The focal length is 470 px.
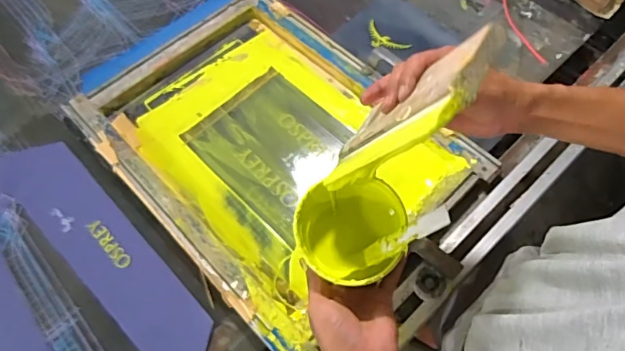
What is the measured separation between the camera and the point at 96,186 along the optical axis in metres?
0.706

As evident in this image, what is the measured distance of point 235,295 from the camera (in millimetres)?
599

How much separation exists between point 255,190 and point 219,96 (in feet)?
0.596

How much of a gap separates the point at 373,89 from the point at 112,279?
0.433 m

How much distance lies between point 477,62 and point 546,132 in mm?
162

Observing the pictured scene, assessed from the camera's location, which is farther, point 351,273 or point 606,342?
point 351,273

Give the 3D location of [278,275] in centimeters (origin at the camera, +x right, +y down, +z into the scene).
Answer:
(-4.3, 12.9, 63.0)

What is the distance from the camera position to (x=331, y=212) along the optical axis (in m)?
0.524

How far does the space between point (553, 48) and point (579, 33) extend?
5.8 cm

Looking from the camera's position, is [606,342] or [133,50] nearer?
[606,342]

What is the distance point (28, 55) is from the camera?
0.831m

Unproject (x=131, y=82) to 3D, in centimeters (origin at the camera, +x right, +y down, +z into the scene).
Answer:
(-28.6, -15.0, 76.8)

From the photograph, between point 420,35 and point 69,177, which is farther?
point 420,35

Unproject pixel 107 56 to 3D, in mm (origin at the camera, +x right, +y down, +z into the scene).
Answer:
(-344, -202, 817)

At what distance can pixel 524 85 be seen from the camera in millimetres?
433

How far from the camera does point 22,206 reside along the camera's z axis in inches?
27.69

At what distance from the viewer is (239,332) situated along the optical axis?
60.4 cm

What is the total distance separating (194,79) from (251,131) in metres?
0.147

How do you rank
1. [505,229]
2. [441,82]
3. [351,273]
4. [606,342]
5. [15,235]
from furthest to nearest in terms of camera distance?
[15,235]
[505,229]
[351,273]
[441,82]
[606,342]

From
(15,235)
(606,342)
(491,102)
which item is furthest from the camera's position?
(15,235)

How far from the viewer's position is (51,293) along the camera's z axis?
0.642m

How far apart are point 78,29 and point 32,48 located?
0.080 m

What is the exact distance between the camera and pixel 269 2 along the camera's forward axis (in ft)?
2.714
